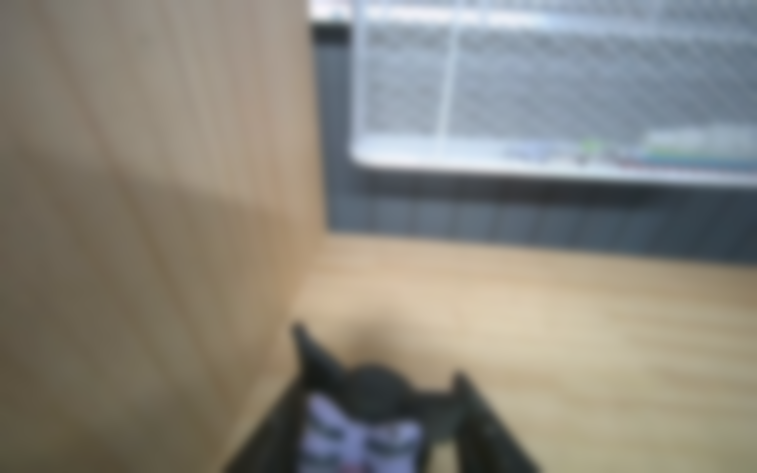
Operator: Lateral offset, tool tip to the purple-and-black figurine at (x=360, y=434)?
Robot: 4 millimeters left
